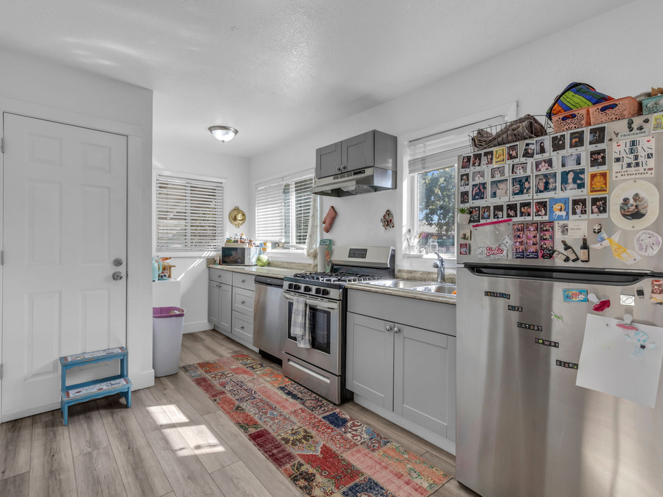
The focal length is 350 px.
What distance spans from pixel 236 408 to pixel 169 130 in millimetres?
3231

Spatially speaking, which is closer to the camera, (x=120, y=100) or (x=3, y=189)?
(x=3, y=189)

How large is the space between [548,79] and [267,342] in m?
3.23

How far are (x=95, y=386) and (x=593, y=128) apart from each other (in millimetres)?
3421

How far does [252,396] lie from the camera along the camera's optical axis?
2.88 metres

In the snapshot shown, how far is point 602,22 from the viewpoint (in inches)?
81.5

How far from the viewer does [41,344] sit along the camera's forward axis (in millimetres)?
2553

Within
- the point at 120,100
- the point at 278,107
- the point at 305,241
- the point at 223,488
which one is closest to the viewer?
the point at 223,488

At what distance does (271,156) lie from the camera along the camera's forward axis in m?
4.98

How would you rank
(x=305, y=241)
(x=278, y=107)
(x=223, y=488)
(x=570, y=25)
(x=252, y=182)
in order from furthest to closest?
(x=252, y=182)
(x=305, y=241)
(x=278, y=107)
(x=570, y=25)
(x=223, y=488)

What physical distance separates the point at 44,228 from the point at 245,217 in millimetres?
2938

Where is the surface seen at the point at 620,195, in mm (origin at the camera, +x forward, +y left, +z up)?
(1346, -1080, 199)

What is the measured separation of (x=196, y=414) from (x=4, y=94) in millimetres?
2658

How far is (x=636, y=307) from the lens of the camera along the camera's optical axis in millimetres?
1300

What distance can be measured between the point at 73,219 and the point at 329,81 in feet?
7.59

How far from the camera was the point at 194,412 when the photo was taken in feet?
8.50

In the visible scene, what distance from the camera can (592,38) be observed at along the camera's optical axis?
6.91 feet

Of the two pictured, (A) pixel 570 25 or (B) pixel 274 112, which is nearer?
(A) pixel 570 25

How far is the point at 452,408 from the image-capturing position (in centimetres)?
207

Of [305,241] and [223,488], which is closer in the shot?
[223,488]

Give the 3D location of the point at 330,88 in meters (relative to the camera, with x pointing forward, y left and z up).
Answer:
(3.06, 0.02, 1.40)

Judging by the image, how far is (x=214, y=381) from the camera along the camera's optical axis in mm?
3156

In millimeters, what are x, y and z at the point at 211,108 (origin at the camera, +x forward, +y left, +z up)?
(3493, 1211, 1404)
